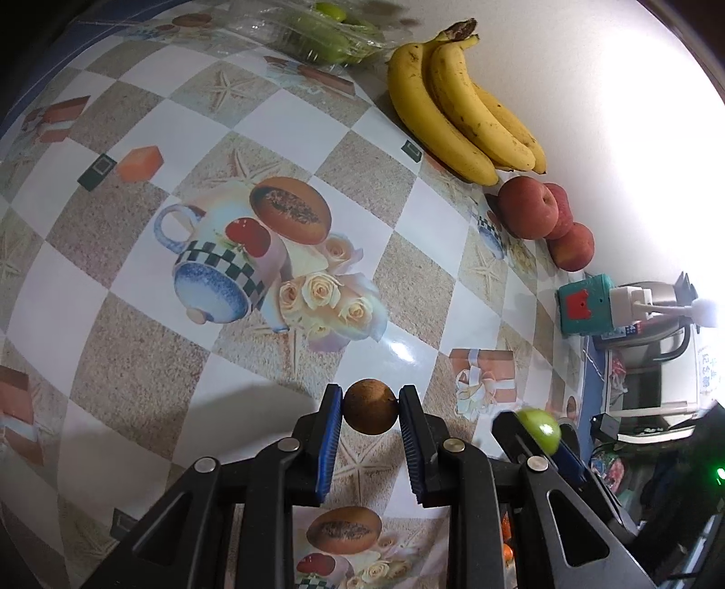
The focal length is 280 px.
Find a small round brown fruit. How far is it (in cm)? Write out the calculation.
Pixel: (369, 406)
Endpoints: (370, 378), (370, 435)
Span in pixels = 435 - 378 = 57 px
Real span: about 2.5 cm
Depth = focal length * real span / span in pixels = 280 * 2.5 / 57 = 12.3 cm
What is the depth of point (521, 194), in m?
0.236
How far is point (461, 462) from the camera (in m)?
0.068
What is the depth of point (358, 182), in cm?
17.6
